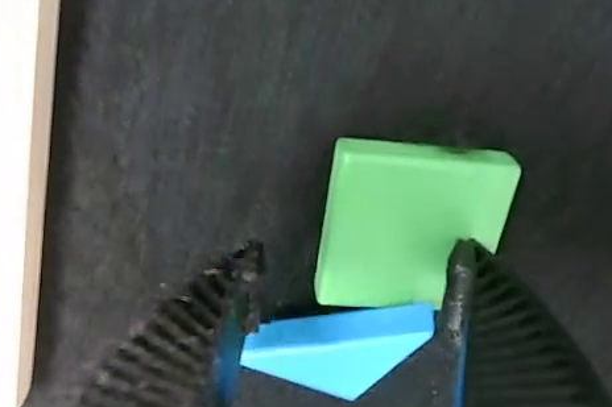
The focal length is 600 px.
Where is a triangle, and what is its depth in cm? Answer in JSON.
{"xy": [338, 348], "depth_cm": 12.9}
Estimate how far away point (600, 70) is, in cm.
11.0
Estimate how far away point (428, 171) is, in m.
0.12
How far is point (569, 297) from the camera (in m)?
0.13
